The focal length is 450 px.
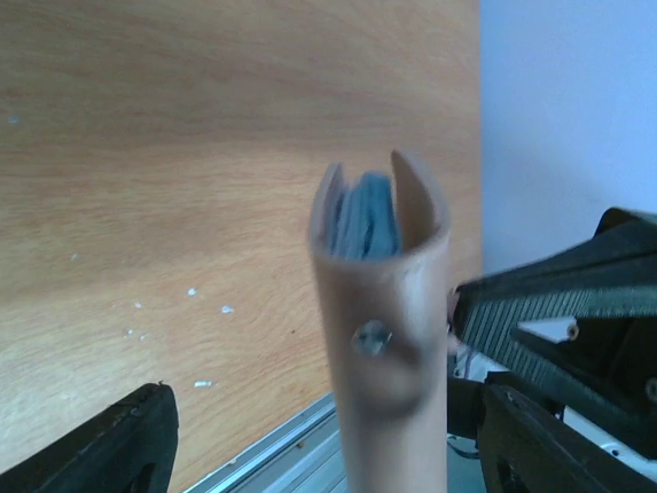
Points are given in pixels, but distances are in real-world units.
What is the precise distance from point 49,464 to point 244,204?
23.2 centimetres

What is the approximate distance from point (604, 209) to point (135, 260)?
65.7 centimetres

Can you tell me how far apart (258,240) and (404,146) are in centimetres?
23.8

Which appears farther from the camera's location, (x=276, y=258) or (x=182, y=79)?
(x=276, y=258)

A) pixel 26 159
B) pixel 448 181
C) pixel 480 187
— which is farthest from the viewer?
pixel 480 187

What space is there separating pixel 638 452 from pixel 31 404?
22.6cm

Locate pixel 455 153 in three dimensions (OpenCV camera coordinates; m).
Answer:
(0.171, -0.125, 0.603)

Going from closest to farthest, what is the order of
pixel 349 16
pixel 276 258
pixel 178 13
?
pixel 178 13
pixel 276 258
pixel 349 16

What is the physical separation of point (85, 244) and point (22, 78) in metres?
0.072

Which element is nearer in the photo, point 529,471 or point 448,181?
point 529,471

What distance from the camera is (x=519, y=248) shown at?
2.344 feet

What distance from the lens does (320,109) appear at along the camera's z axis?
350mm

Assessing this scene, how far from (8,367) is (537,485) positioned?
0.196 meters

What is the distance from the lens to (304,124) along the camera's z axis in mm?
334

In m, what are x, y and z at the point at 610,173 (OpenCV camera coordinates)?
(0.403, -0.104, 0.640)

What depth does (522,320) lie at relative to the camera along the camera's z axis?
13.1 centimetres

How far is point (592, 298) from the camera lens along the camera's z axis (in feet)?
0.415

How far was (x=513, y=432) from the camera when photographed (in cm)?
7.5

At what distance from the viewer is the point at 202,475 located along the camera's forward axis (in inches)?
10.32

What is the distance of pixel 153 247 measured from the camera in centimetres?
23.2

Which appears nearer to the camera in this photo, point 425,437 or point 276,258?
point 425,437

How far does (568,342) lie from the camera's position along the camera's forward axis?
0.165m

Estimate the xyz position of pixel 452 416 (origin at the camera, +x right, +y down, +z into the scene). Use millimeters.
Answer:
(127, 174, 456)
